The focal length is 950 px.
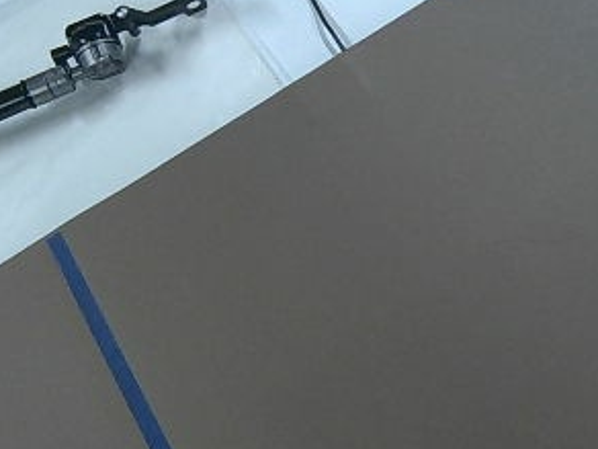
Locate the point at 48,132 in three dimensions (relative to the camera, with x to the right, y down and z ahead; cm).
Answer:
(-19.6, -7.2, 76.0)

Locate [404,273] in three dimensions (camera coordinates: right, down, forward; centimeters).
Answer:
(5.8, 2.7, 52.4)

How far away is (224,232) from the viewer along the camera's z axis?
56.2 cm

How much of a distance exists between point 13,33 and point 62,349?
36.8 cm

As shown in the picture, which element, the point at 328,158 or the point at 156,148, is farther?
the point at 156,148

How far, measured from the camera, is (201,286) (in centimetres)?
54.9

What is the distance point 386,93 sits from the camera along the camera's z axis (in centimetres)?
58.1

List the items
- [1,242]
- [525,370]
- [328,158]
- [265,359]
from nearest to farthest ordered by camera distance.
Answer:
[525,370], [265,359], [328,158], [1,242]

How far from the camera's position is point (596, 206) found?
1.693 ft

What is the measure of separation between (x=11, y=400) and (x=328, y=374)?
0.18 metres

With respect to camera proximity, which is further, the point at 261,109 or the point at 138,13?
the point at 138,13

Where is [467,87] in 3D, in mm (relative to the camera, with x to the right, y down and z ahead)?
(102, -83, 571)

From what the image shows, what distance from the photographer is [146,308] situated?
55.0cm

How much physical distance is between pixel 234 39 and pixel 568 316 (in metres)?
0.38

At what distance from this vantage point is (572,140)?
1.765 ft

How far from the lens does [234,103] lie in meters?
0.73

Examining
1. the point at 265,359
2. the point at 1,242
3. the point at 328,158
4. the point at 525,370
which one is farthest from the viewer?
the point at 1,242

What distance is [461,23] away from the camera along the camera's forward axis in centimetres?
59.3

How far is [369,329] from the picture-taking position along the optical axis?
0.51m

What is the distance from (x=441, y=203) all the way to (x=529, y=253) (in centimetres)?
5.8

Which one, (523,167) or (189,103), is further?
(189,103)

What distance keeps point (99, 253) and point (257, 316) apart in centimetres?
11.0

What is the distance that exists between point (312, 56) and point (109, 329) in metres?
0.29
